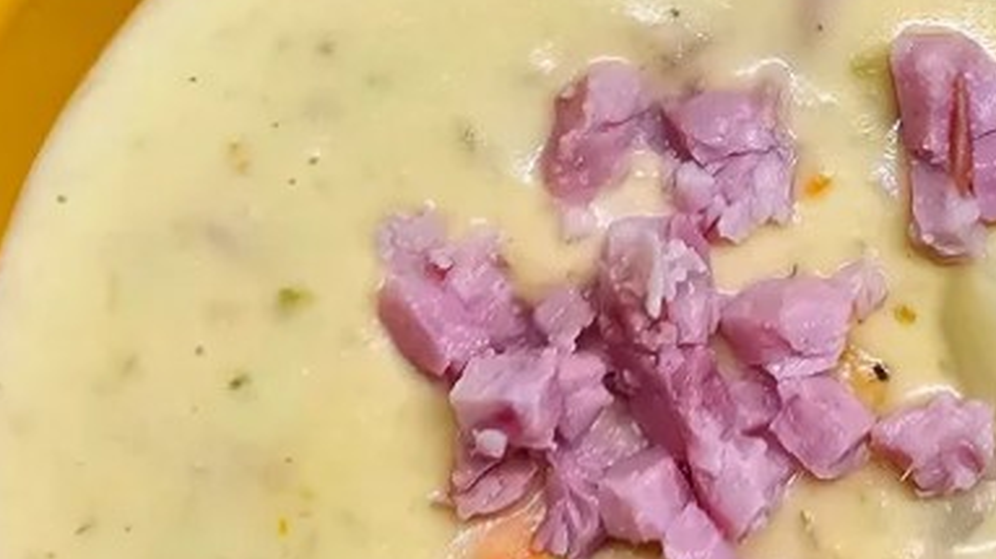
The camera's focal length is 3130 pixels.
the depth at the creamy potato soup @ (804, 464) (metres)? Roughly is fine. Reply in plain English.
It's 0.28 m away.
